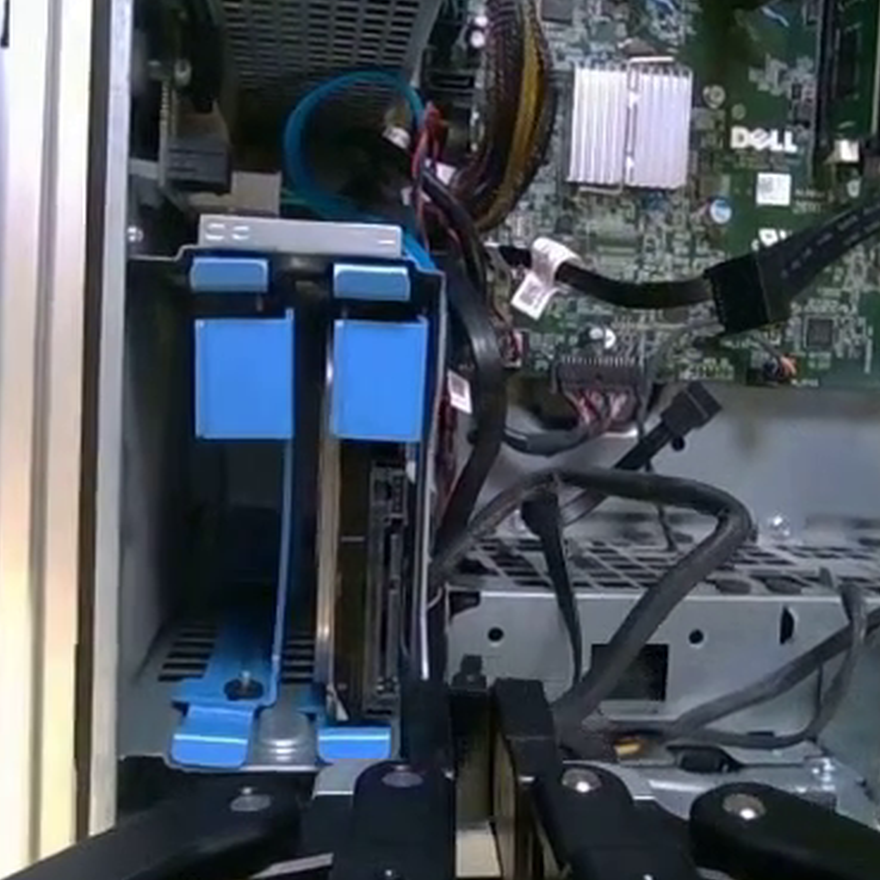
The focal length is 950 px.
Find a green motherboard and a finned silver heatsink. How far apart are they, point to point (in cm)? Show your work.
Green motherboard: pixel (802, 127), depth ≈ 35.0 cm
Finned silver heatsink: pixel (633, 115), depth ≈ 33.9 cm
Offset in the image plane ≈ 6.6 cm
Depth offset = 35.0 − 33.9 = 1.1 cm
Straight-line distance = √(offset in the image plane² + depth offset²) = √(6.6² + 1.1²) = 6.7 cm
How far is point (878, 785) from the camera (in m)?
0.246
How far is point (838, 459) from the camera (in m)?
0.375
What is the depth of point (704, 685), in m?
0.280
